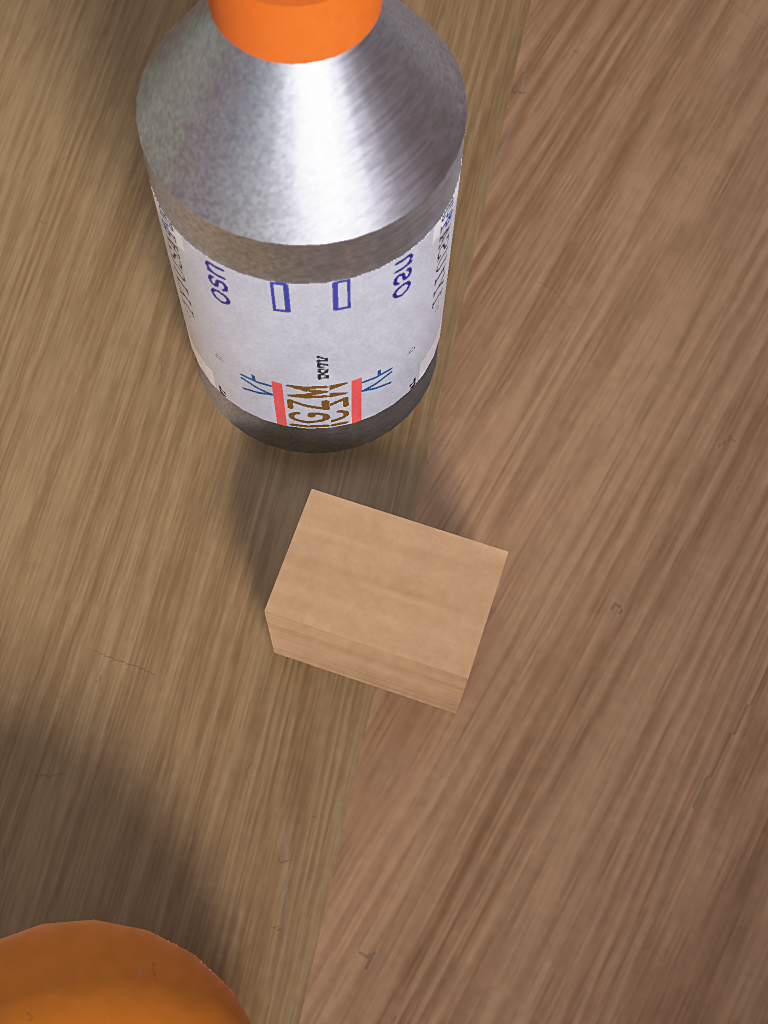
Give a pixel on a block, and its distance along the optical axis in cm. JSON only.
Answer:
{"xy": [383, 600], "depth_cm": 26.6}

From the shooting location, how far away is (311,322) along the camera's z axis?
10.01 inches

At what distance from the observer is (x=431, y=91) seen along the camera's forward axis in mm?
229

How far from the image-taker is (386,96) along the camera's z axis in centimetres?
22.0

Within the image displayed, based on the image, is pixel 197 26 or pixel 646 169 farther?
pixel 646 169

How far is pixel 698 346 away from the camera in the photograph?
0.329 m

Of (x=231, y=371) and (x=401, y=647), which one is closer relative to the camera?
(x=401, y=647)

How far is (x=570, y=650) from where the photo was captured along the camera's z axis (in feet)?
0.979

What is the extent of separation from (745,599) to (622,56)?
166 mm

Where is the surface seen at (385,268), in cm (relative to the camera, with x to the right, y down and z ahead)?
(0.0, -4.8, 24.4)

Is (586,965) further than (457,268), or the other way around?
(457,268)

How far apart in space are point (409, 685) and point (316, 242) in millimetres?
105

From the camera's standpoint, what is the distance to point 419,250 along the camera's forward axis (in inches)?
9.74

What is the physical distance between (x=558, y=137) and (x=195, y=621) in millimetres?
171

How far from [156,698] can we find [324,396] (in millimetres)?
81

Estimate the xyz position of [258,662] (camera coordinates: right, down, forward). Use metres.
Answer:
(-0.030, 0.036, 0.296)

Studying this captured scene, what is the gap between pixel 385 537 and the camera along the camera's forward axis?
0.271 meters

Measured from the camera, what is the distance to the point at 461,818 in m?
0.284
